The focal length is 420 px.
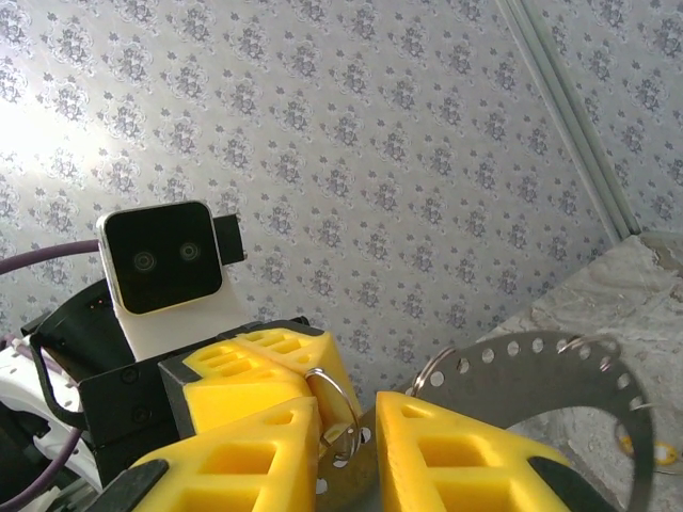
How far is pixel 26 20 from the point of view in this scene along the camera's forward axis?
23.95 inches

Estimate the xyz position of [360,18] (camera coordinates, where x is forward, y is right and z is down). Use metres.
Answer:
(0.674, 0.028, -0.387)

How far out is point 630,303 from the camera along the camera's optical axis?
0.587m

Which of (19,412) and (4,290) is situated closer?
(19,412)

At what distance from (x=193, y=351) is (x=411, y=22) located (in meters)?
0.701

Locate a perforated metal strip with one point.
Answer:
[555,356]

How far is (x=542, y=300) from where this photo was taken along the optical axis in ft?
2.349

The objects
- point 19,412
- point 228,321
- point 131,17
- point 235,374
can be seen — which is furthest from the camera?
point 131,17

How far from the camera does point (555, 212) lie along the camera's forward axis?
77.2 centimetres

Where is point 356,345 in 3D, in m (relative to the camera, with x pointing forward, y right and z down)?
(0.753, 0.025, 0.160)

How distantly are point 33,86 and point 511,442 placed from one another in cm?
79.4

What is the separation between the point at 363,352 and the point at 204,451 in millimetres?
707

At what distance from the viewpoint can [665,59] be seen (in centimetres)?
54.7

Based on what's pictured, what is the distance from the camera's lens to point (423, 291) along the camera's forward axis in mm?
757

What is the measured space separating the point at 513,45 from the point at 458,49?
10.1 centimetres

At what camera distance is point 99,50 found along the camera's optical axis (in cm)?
62.7

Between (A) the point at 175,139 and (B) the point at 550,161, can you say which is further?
(B) the point at 550,161

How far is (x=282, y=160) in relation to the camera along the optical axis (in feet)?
2.257
